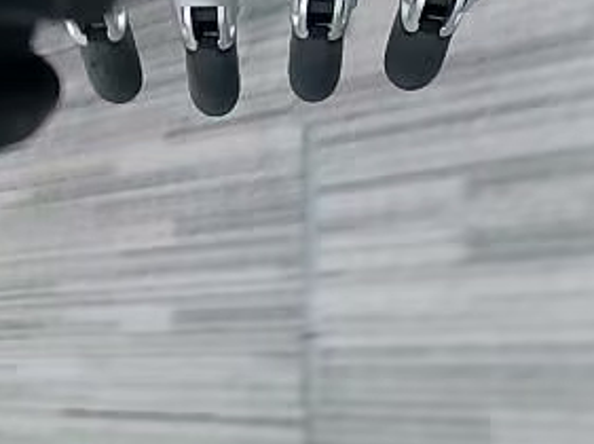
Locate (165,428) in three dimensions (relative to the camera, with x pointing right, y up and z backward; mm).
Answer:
(-146, -230, -721)

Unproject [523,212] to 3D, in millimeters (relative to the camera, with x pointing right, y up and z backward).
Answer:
(196, 8, -632)

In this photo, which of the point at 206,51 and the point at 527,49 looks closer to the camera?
the point at 206,51

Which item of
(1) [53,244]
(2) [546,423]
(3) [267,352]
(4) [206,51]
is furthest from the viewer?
(1) [53,244]

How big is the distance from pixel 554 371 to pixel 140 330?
0.426 m

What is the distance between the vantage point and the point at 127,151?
812 millimetres

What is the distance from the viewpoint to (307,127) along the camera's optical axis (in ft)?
2.381

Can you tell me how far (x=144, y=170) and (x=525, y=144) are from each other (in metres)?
0.416

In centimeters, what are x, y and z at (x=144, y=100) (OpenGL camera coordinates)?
(-19.1, 15.3, -81.5)

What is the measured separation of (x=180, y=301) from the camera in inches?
29.29

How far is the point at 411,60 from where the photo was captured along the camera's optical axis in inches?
7.80

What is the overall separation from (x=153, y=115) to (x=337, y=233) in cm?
28.4

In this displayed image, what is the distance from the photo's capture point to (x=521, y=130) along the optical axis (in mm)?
646

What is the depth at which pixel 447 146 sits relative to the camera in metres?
0.667

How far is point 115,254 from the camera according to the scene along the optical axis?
31.13 inches

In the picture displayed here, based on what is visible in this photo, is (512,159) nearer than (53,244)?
Yes

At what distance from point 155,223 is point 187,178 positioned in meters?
0.066

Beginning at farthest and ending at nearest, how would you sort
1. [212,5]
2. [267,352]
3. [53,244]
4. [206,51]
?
1. [53,244]
2. [267,352]
3. [206,51]
4. [212,5]

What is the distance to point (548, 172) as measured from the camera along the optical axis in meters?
0.631

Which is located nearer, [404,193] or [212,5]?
[212,5]

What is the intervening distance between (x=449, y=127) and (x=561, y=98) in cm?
9.5

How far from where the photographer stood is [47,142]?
865 millimetres

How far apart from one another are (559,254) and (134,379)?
0.456 m
